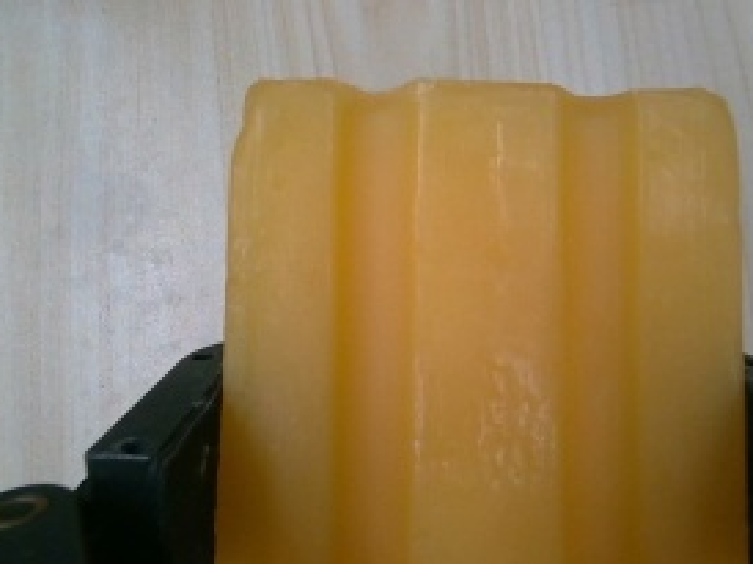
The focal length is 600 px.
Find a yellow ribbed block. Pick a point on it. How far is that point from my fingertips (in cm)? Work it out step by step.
Where the fingertips would meet: at (455, 364), depth ≈ 11.2 cm
Yellow ribbed block: at (485, 372), depth ≈ 7.4 cm
Ahead = object depth - fingertip depth = 7.4 - 11.2 = -3.8 cm
Right of the fingertips ≈ 0.1 cm
Down from the fingertips ≈ -0.1 cm
Straight-line distance = √(ahead² + right² + down²) = √((-3.8)² + 0.1² + (-0.1)²) = 3.8 cm
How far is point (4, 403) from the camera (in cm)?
17.6
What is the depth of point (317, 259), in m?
0.076
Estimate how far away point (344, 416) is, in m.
0.075
